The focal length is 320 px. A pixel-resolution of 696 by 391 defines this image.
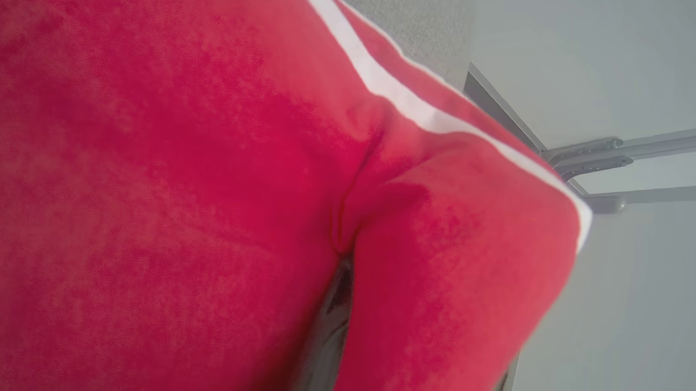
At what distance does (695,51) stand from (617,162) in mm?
287

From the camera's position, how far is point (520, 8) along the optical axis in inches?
21.24

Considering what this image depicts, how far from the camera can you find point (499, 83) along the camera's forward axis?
68.6cm

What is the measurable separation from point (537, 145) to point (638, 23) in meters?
0.338

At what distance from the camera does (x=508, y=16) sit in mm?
558

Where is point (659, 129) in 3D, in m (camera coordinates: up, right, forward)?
(0.139, 0.642, 0.642)

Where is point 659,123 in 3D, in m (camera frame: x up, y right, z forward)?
(0.149, 0.633, 0.633)

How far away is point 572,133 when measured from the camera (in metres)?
0.743

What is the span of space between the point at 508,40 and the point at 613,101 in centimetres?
25.8

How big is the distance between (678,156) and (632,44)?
0.278 metres

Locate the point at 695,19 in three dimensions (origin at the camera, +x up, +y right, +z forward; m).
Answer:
(0.263, 0.513, 0.460)

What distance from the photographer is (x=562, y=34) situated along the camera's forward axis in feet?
1.818

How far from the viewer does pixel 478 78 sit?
27.31 inches

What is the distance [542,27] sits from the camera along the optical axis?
0.556 m

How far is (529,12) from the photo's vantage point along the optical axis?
0.542 m

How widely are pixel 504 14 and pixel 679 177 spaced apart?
1.549 ft

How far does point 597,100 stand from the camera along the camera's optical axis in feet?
2.107
